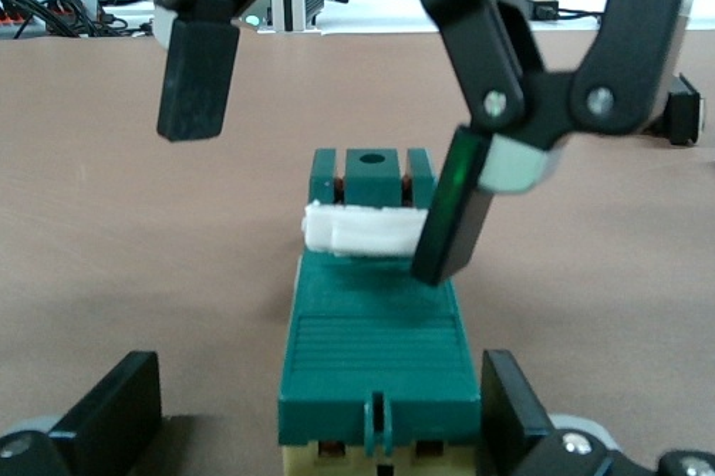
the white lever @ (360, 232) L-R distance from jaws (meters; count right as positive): 0.011
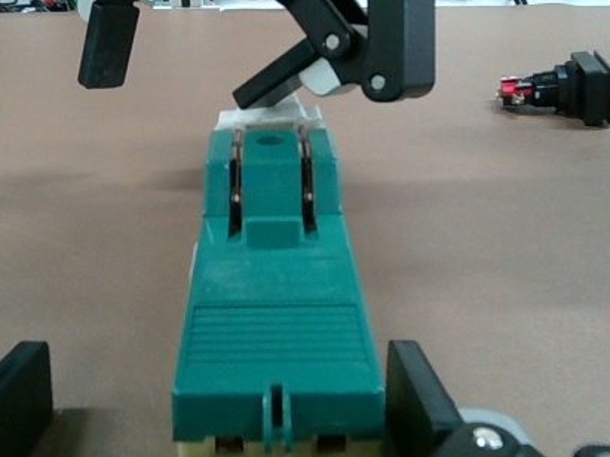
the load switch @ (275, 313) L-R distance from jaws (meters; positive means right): 0.015
